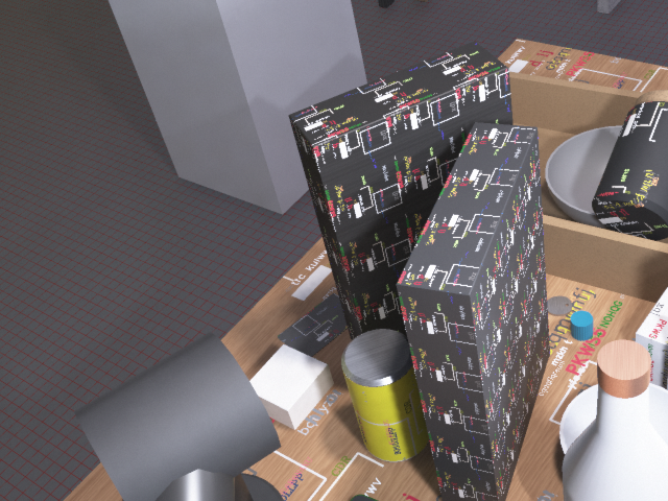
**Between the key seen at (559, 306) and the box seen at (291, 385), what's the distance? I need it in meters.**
0.296 metres

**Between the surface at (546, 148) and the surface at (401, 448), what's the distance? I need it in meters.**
0.493 metres

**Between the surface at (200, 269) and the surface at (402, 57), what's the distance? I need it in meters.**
0.961 metres

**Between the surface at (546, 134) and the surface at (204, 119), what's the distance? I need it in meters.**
1.163 metres

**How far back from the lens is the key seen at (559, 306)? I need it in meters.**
0.945 metres

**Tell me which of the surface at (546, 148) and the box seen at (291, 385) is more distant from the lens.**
the surface at (546, 148)

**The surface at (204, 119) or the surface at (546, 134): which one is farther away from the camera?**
the surface at (204, 119)

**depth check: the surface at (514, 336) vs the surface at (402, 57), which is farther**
the surface at (402, 57)

